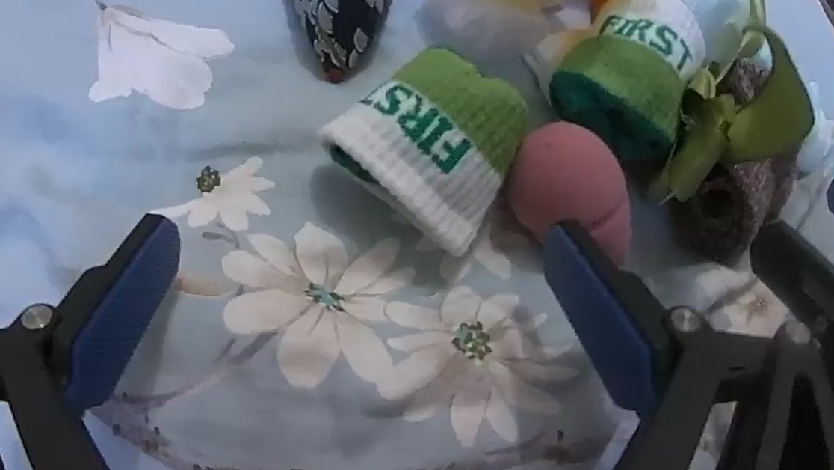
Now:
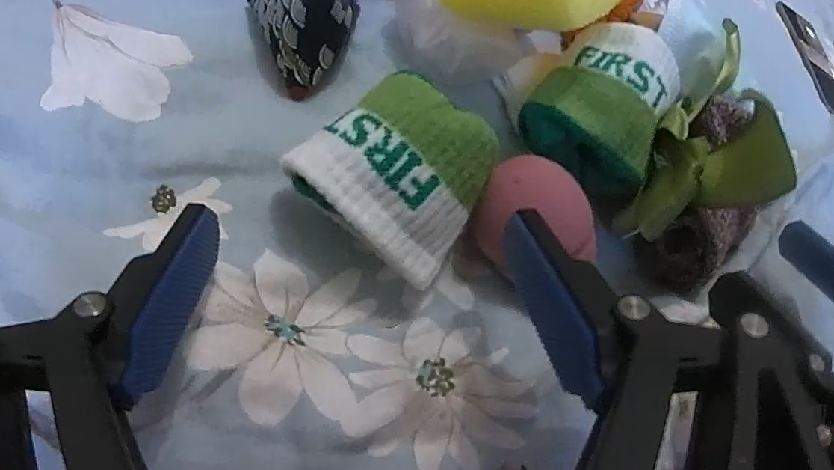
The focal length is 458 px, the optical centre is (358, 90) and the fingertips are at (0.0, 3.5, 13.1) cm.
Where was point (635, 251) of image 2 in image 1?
[672, 218]
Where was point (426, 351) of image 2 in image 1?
[463, 315]
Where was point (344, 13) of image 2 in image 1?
out of view
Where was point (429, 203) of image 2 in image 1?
[461, 167]
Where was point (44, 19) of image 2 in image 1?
[89, 20]
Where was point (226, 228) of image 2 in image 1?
[268, 203]
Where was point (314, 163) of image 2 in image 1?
[350, 132]
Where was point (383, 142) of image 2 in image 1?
[415, 109]
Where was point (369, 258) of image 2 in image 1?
[407, 228]
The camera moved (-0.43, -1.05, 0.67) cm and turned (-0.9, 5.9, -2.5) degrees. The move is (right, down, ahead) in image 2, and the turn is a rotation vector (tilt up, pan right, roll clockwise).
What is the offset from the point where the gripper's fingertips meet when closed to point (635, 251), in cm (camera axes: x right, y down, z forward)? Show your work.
In image 1: (672, 218)
Lens distortion: too large to triangulate
Estimated depth: about 14.8 cm
Right of the camera: about 10.9 cm
Down from the camera: about 6.3 cm
Offset = (right, down, depth) - fingertips = (10.9, 6.3, 14.8) - (0.0, 3.5, 13.1) = (10.9, 2.8, 1.7) cm
Is that point where the fingertips would close? no
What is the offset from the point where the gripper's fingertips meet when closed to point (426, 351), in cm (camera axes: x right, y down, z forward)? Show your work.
In image 1: (463, 315)
Lens distortion: too large to triangulate
Estimated depth: about 11.3 cm
Right of the camera: about 1.9 cm
Down from the camera: about 7.3 cm
Offset = (right, down, depth) - fingertips = (1.9, 7.3, 11.3) - (0.0, 3.5, 13.1) = (1.9, 3.8, -1.8) cm
Is that point where the fingertips would close? no
